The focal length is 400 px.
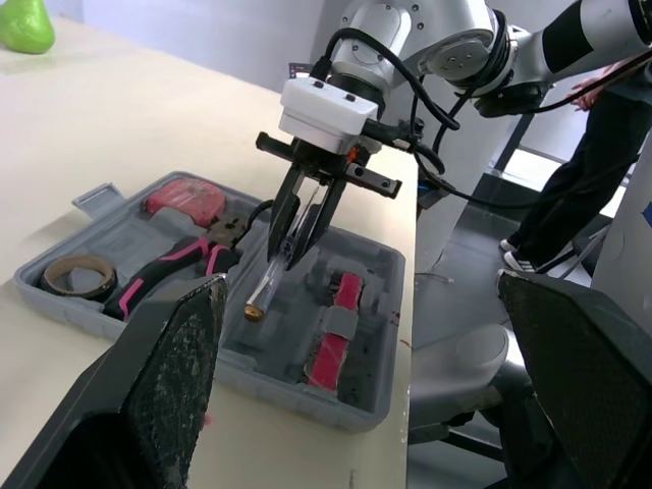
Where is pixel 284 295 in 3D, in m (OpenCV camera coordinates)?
(-0.036, 0.035, 0.294)

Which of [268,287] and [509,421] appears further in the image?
[509,421]

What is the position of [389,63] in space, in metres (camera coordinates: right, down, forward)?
(0.037, -0.121, 0.261)

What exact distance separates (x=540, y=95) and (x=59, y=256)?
393 millimetres

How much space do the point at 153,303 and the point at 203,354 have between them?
1.7cm

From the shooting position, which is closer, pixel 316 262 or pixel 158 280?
pixel 158 280

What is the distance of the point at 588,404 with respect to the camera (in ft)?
0.229

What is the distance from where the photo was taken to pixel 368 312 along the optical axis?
0.991ft

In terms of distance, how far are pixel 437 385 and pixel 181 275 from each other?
0.313 meters

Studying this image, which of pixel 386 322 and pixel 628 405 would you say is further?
pixel 386 322

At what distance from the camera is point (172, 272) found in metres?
0.280

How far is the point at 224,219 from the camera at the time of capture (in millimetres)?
341

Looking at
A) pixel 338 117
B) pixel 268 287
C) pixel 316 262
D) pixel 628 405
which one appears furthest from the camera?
pixel 316 262

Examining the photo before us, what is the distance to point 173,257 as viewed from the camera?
284mm

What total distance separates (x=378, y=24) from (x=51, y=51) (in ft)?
1.998

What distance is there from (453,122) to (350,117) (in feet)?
0.396

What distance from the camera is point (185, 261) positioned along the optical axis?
288 millimetres

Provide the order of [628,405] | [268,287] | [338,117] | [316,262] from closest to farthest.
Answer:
[628,405] → [338,117] → [268,287] → [316,262]

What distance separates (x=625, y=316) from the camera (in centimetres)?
7.0

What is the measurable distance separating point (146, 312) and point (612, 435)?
81 millimetres

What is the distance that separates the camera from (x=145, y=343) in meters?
0.064

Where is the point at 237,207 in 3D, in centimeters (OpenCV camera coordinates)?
(-8.9, -3.8, 37.3)

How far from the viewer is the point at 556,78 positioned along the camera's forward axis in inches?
13.34
